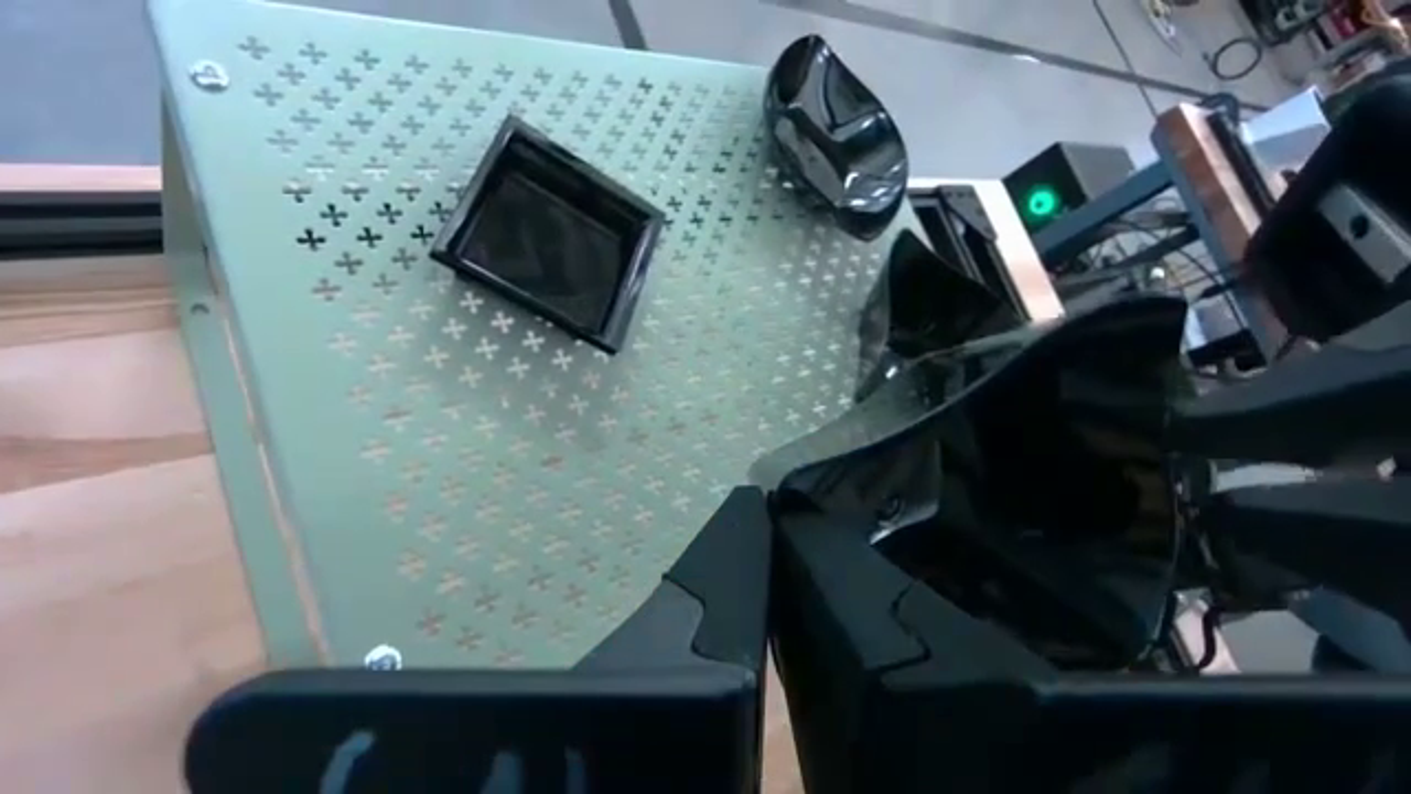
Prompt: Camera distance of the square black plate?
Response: 0.233 m

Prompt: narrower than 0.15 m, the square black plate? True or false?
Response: true

